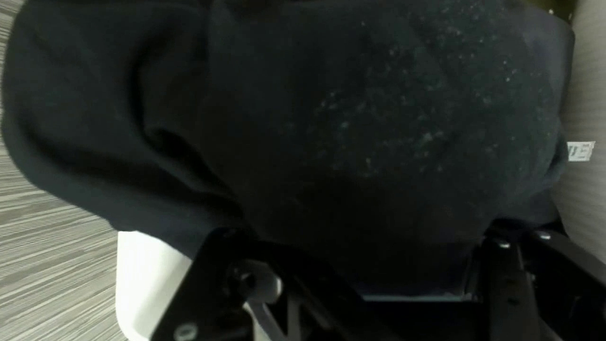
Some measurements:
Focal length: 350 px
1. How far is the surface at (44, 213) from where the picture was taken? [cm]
39.6 centimeters
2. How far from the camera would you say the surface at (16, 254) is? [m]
0.371 meters
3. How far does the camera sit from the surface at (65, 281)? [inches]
17.2 inches
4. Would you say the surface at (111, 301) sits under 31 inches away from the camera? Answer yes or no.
yes
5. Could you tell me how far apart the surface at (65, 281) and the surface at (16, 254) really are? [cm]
8.3 centimeters
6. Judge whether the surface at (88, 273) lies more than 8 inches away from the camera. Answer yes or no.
yes
